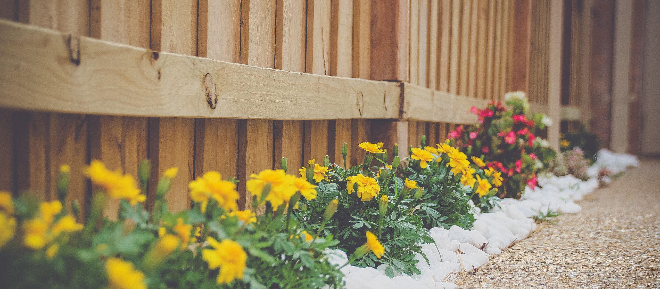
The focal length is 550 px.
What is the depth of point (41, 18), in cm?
59.5
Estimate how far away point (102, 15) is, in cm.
64.2
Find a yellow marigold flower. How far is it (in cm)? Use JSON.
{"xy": [114, 183], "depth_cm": 49.0}
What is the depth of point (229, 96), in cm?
73.5
